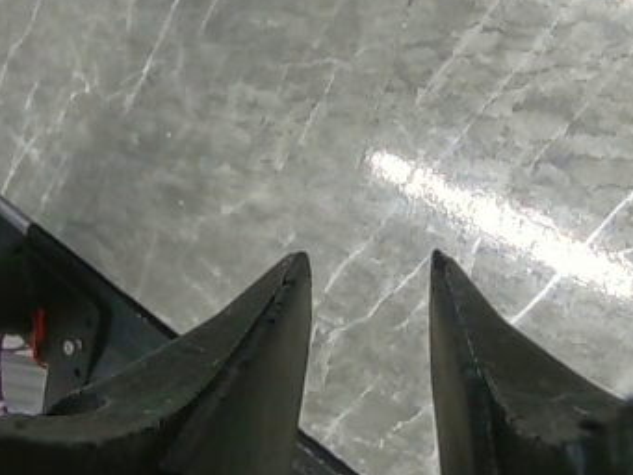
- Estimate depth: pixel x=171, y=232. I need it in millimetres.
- Maybe 480 mm.
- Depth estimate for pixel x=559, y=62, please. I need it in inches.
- I'd say 11.9 in.
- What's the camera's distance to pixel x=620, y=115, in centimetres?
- It's about 28.7 cm away.
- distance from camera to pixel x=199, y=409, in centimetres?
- It's about 7.8 cm away.
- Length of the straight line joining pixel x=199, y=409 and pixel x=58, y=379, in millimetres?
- It's about 525 mm.
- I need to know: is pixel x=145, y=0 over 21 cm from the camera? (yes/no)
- Yes.
